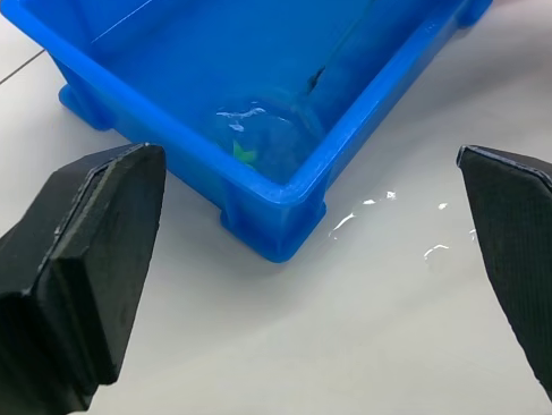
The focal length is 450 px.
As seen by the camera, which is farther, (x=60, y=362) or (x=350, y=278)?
(x=350, y=278)

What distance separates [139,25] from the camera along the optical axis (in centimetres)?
29.5

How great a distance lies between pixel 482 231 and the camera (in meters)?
0.090

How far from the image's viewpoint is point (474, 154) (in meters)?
0.092

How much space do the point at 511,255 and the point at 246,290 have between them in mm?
171

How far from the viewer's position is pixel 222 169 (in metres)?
0.184

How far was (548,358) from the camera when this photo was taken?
0.070 metres

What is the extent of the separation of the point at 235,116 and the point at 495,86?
0.582 ft

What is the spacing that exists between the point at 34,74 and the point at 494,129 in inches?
11.98

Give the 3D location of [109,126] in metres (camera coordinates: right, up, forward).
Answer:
(-0.102, 0.050, 0.273)

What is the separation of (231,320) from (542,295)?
176 millimetres

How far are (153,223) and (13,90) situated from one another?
261mm

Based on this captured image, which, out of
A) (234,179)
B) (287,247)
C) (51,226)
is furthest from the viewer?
(287,247)

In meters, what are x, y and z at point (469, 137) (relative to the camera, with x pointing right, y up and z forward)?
(0.122, 0.044, 0.275)

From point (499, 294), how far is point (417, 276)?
0.525 feet

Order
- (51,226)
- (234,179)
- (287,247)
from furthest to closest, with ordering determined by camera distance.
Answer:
1. (287,247)
2. (234,179)
3. (51,226)

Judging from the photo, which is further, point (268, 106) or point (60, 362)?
point (268, 106)

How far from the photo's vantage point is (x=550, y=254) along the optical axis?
0.067m

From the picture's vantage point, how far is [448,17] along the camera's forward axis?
0.225m

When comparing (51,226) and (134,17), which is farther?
(134,17)

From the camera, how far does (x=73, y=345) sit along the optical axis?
0.063m

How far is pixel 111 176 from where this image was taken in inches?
2.79

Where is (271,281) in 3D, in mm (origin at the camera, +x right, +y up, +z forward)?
(-2, -39, 239)
